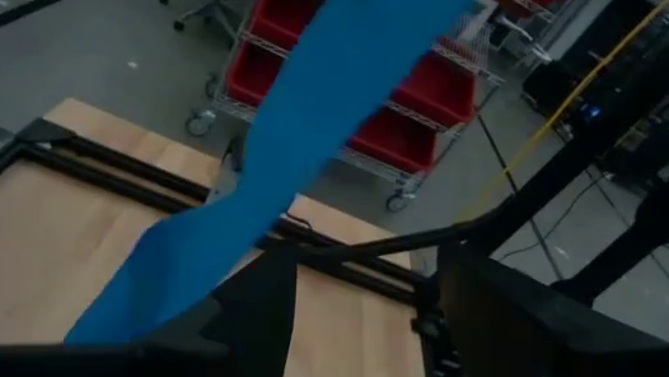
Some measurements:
closer one (point x=434, y=138, point x=377, y=369)	Point x=377, y=369.
estimated 3D distance, point x=449, y=162 to point x=237, y=291	3.27 meters.
nearer item, point x=205, y=119 vs point x=248, y=316	Point x=248, y=316.
point x=237, y=291 depth from viewpoint	0.07 meters.
point x=449, y=162 depth	3.20 meters.
point x=140, y=74 z-depth	2.19 meters.
